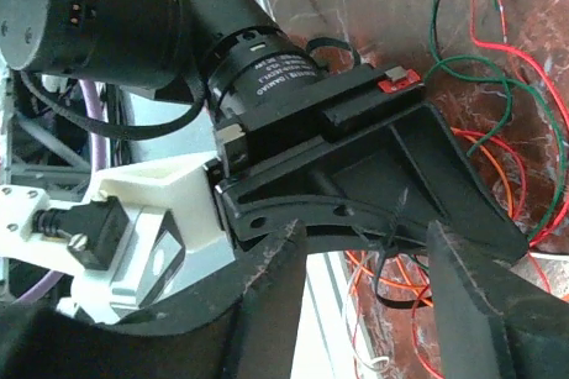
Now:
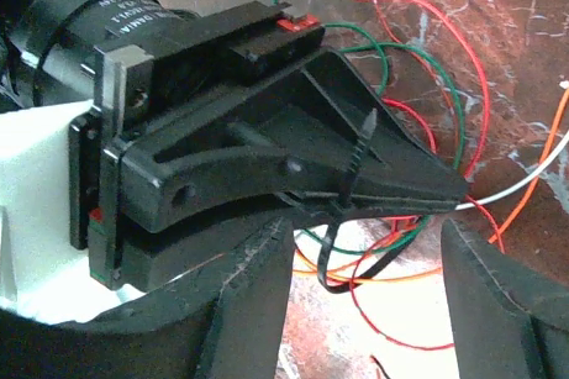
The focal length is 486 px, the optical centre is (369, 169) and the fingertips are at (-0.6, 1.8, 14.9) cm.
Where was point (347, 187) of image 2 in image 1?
[391, 231]
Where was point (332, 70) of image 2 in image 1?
[422, 124]
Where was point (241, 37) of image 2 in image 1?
[340, 100]
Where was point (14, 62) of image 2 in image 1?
[209, 97]
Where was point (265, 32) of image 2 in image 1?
[364, 93]
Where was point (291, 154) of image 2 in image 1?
[347, 204]
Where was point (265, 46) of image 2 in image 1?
[353, 110]
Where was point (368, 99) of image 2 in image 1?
[451, 150]
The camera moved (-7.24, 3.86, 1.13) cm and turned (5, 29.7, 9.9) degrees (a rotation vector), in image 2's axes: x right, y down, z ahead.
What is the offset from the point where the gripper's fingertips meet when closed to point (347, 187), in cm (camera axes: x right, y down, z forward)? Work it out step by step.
Same point in image 1: (391, 231)
Lens distortion: small
Corrected for the turn = (391, 231) rotated by (-5, -29.7, -9.9) degrees = (136, 304)
Parallax in x = 136 − 347 = -211 px
Pixels from centre = 136 − 369 = -233 px
Depth = (focal length × move right − pixels from centre × move ahead) ÷ parallax = (486 × (-7.24) − (-233) × 1.13) ÷ (-211) = (-3518.64 − (-263.29)) ÷ (-211) = -3255.35 ÷ (-211) = 15.4 cm
Right of the camera = (x − centre x) × depth ÷ focal length = (347 − 369) × 15.4 ÷ 486 = -0.7 cm
Down from the camera = (y − centre y) × depth ÷ focal length = (187 − 169) × 15.4 ÷ 486 = 0.6 cm
Offset = (right, down, depth) − fingertips = (-0.7, 0.6, 15.4) − (-0.6, 1.8, 14.9) = (-0.1, -1.2, 0.5) cm
Is that point where the fingertips would close? maybe
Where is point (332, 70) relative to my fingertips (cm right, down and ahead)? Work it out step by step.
Same point in image 1: (422, 124)
Lens distortion: small
Corrected for the turn = (422, 124) rotated by (-5, -29.7, -9.9) degrees = (154, 180)
Parallax in x = 154 − 332 = -178 px
Pixels from centre = 154 − 369 = -215 px
Depth = (focal length × move right − pixels from centre × move ahead) ÷ parallax = (486 × (-7.24) − (-215) × 1.13) ÷ (-178) = (-3518.64 − (-242.95)) ÷ (-178) = -3275.69 ÷ (-178) = 18.4 cm
Right of the camera = (x − centre x) × depth ÷ focal length = (332 − 369) × 18.4 ÷ 486 = -1.4 cm
Down from the camera = (y − centre y) × depth ÷ focal length = (70 − 169) × 18.4 ÷ 486 = -3.7 cm
Offset = (right, down, depth) − fingertips = (-1.4, -3.7, 18.4) − (-0.6, 1.8, 14.9) = (-0.8, -5.5, 3.5) cm
Is that point where the fingertips would close? no
